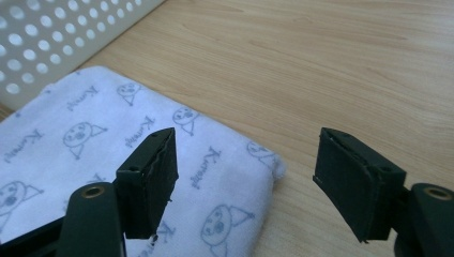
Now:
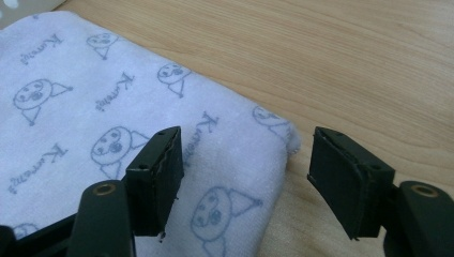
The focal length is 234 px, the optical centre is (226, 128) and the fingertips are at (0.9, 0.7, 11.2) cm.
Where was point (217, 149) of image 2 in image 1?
[220, 176]
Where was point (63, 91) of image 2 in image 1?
[100, 132]
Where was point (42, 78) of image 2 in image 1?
[84, 122]
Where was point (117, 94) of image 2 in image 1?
[141, 133]
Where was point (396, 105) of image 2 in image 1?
[365, 136]
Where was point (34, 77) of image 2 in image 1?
[78, 121]
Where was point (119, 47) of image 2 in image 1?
[142, 95]
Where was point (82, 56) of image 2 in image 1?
[114, 103]
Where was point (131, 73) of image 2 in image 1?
[152, 116]
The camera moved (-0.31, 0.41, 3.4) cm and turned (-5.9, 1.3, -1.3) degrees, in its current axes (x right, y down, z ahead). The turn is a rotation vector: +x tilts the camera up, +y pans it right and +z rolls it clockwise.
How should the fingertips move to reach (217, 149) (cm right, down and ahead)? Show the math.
Same point in image 1: (220, 176)
Lens distortion: small
Corrected for the turn = (220, 176) rotated by (5.9, -1.3, 1.3) degrees = (214, 151)
Parallax in x = 214 - 217 = -3 px, too small to triangulate
Depth: about 10.2 cm
Right of the camera = (x - centre x) * depth / focal length = (217 - 226) * 10.2 / 234 = -0.4 cm
Down from the camera = (y - centre y) * depth / focal length = (149 - 128) * 10.2 / 234 = 0.9 cm
Offset = (right, down, depth) - fingertips = (-0.4, 0.9, 10.2) - (0.9, 0.7, 11.2) = (-1.3, 0.2, -1.0) cm
Is that point where the fingertips would close? yes
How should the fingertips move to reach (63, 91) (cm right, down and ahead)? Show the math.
Same point in image 1: (100, 132)
Lens distortion: small
Corrected for the turn = (100, 132) rotated by (5.9, -1.3, 1.3) degrees = (93, 105)
Parallax in x = 93 - 63 = 30 px
Pixels from centre = 93 - 226 = -133 px
Depth = (focal length * move right - pixels from centre * move ahead) / parallax = (234 * (-0.31) - (-133) * 3.4) / 30 = (-72.54 - (-452.2)) / 30 = 379.66 / 30 = 12.7 cm
Right of the camera: about -9.0 cm
Down from the camera: about -2.0 cm
Offset = (right, down, depth) - fingertips = (-9.0, -2.0, 12.7) - (0.9, 0.7, 11.2) = (-9.9, -2.7, 1.5) cm
Is that point where the fingertips would close? no
